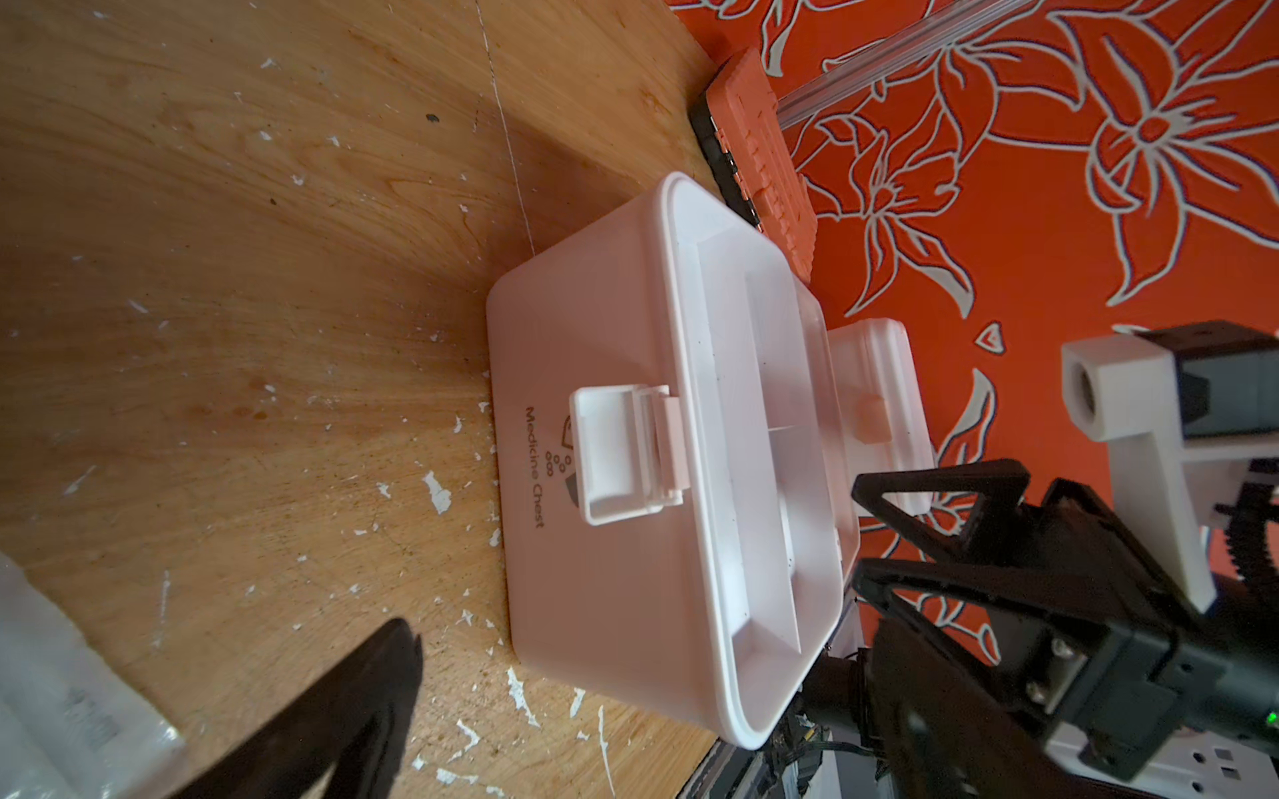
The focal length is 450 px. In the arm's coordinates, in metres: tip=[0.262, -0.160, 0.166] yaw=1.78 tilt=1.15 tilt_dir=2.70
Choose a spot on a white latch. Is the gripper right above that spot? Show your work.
White latch: at (628, 420)
Going straight down, the gripper lands at: (349, 603)
Error right in the image ≈ 0.039 m
Error up in the image ≈ 0.060 m
Image right, in the arm's axes = (cos(yaw), sin(yaw)) = (cos(1.78), sin(1.78)) = (-0.208, 0.978)
Image up, in the arm's axes = (-sin(yaw), cos(yaw)) = (-0.978, -0.208)
Move = error right × image right + error up × image up = 0.039 × (-0.208, 0.978) + 0.060 × (-0.978, -0.208) = (-0.067, 0.026) m
Target = tip + move = (0.262, -0.160) + (-0.067, 0.026) = (0.195, -0.134) m
Distance to move = √((-0.067)² + 0.026²) = 0.072 m
Lined up (within 0.02 m)? 0.072 ≥ 0.02, so no
